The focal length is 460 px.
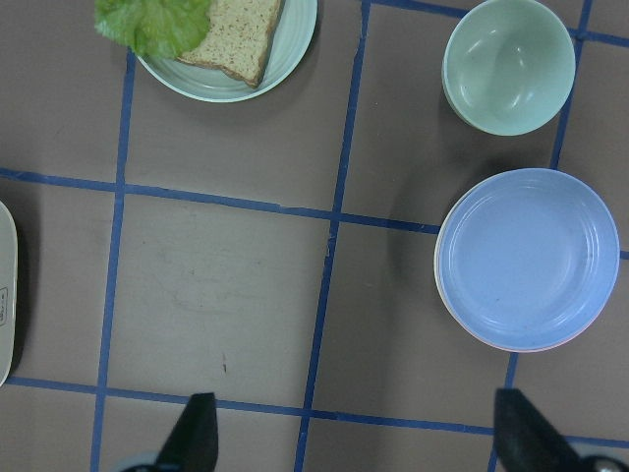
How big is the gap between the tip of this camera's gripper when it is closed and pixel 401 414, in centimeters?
43.8

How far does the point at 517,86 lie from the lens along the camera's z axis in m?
0.505

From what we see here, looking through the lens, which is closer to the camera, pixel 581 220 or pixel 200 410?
pixel 200 410

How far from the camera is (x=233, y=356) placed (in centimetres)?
53.9

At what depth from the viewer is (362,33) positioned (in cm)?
50.2

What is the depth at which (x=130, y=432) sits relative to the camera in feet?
1.785

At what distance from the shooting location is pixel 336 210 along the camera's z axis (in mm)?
524

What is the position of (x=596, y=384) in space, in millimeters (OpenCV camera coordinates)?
(348, 183, 566)

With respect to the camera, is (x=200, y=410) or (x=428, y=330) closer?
(x=200, y=410)

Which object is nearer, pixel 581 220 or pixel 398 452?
pixel 581 220

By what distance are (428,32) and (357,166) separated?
16.6cm

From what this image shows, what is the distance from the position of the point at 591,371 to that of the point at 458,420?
176 millimetres

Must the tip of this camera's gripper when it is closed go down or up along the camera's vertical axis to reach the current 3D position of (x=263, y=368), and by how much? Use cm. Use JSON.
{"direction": "down", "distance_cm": 9.8}

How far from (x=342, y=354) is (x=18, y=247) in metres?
0.389

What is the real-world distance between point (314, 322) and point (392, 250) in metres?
0.125

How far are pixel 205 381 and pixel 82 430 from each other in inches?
6.26

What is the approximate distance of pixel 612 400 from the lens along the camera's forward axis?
1.870ft

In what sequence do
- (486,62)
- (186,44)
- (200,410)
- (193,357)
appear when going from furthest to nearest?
(193,357) > (486,62) > (186,44) > (200,410)

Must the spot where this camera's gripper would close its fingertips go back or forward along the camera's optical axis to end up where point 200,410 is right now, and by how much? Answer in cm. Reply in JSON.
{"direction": "back", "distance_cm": 2.8}

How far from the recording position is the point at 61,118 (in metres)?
0.497

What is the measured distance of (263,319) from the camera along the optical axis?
1.755 feet

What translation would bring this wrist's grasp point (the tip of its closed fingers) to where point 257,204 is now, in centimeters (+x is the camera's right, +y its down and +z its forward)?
(-8.0, -9.6, 35.8)

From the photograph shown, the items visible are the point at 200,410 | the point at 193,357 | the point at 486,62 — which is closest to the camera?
the point at 200,410

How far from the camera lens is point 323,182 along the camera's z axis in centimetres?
51.9

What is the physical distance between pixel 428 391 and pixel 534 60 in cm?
39.8

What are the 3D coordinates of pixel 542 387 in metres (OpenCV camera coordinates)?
(0.278, 0.186, 0.563)

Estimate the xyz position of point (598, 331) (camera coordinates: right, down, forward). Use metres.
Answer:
(0.345, 0.115, 0.558)
